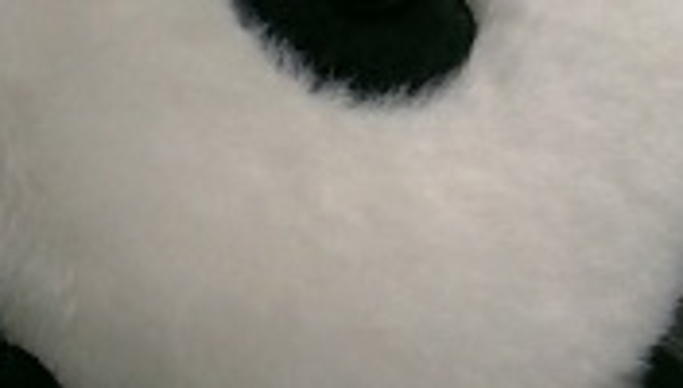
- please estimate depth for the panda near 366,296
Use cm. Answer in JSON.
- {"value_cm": 7.2}
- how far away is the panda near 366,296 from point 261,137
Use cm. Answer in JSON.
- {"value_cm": 1.7}
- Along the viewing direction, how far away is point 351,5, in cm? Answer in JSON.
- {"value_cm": 8.1}
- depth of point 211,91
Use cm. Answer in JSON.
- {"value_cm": 7.7}
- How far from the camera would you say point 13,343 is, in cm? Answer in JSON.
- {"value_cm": 7.8}
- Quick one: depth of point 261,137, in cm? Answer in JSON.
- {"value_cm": 7.5}
